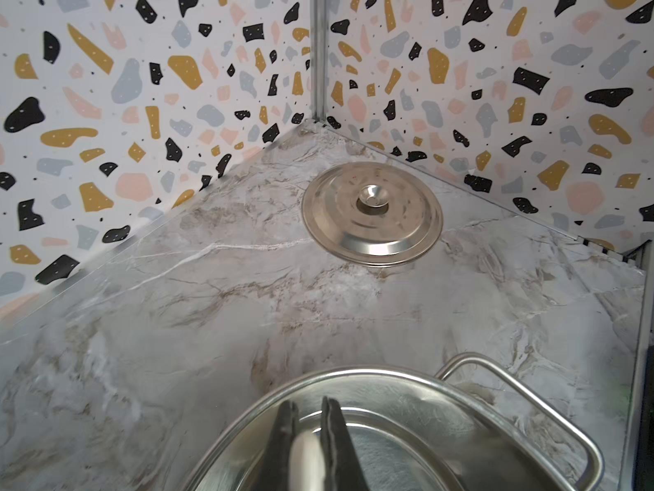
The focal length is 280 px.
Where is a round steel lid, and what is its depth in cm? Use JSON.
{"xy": [372, 213], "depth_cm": 49.8}
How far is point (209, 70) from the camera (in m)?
0.485
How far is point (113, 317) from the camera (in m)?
0.405
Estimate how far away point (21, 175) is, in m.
0.363
